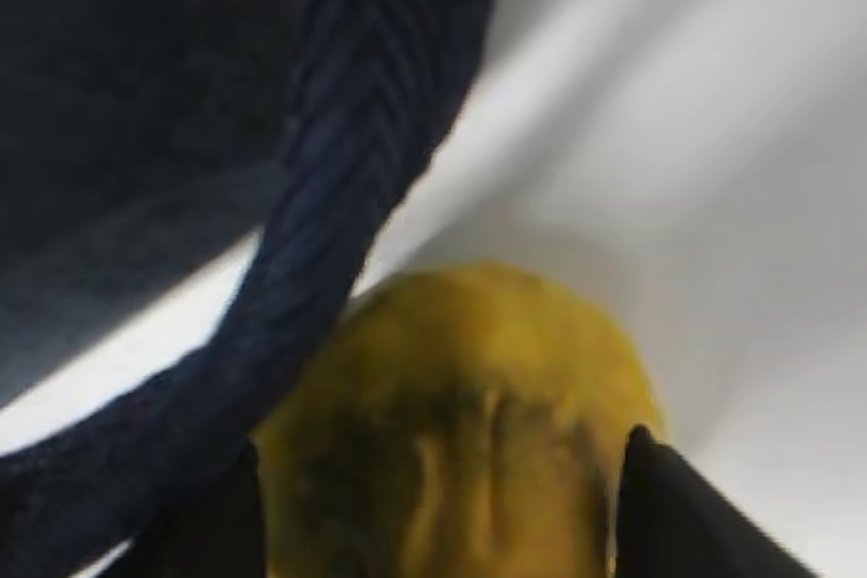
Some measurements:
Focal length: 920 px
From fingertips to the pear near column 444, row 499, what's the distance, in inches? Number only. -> 0.4
